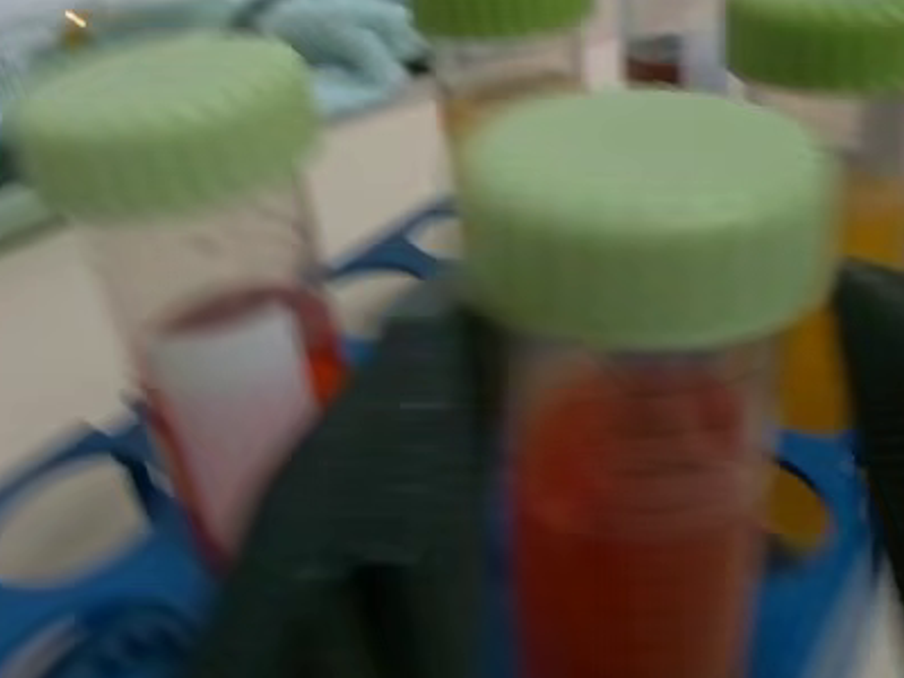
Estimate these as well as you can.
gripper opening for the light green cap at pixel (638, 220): 3.6 cm.
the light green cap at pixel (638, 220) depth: 7.7 cm.
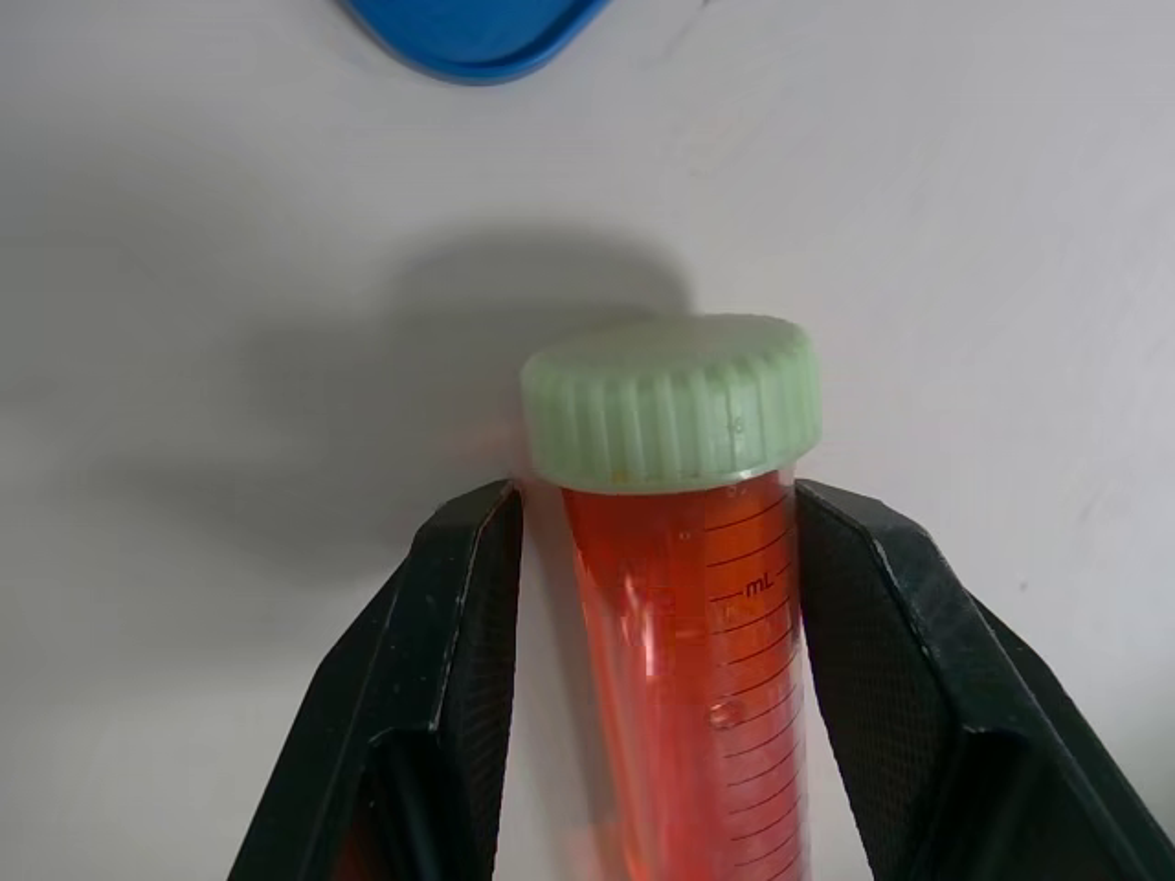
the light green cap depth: 8.0 cm.
